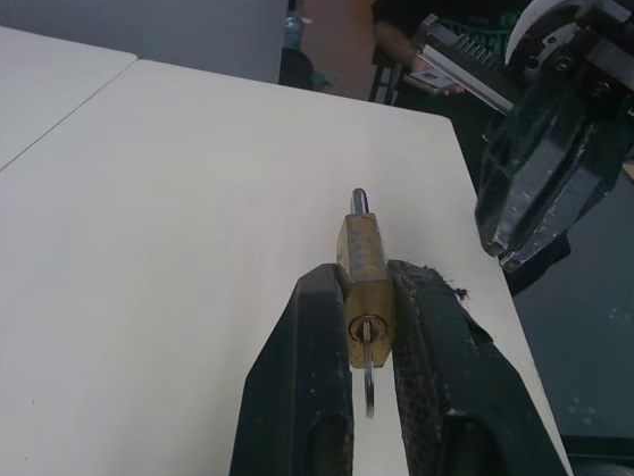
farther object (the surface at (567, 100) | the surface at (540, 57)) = surface at (540, 57)
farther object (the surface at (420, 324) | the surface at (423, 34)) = surface at (423, 34)
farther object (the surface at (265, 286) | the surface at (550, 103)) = surface at (265, 286)
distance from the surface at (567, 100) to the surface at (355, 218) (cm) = 6.9
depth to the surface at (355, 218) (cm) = 11.2
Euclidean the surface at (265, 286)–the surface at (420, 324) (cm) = 21.6
